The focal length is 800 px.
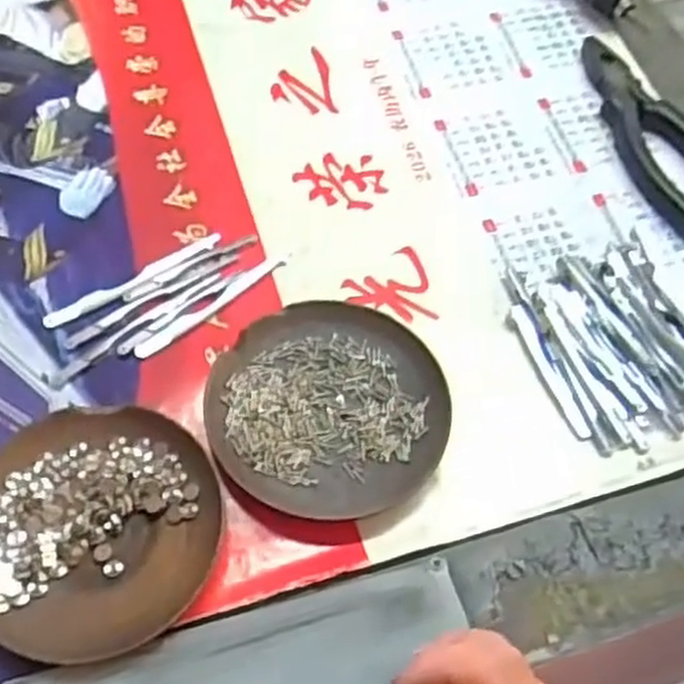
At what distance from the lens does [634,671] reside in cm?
34.9

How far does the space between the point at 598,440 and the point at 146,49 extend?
0.372m

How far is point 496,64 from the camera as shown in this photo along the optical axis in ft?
1.775

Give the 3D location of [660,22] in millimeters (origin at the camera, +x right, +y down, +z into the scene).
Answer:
(218, -218, 558)

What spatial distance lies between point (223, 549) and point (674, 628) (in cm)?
20.7

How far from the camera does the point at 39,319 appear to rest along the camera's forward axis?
1.386 feet

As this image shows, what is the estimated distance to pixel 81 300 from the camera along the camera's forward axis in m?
0.428

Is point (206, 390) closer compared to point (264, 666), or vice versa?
point (264, 666)

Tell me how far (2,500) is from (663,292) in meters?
0.355

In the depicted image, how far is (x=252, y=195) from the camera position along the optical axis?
1.552 feet

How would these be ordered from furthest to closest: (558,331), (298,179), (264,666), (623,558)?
(298,179), (558,331), (623,558), (264,666)

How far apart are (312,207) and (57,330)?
0.159 m

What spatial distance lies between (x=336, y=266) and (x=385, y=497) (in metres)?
0.140

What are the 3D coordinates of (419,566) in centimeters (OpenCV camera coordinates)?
(3.5, 10.2, 35.9)

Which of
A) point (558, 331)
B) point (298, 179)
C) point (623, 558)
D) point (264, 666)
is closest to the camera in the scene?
point (264, 666)

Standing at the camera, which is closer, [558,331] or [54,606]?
[54,606]

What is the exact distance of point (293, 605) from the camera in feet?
1.155

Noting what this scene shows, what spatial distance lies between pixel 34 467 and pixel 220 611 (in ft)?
0.365

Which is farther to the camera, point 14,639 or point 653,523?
point 653,523

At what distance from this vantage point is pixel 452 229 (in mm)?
467

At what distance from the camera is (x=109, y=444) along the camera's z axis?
0.380 m

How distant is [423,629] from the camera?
34.3 centimetres

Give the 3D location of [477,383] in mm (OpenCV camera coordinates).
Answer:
(71, 22, 419)
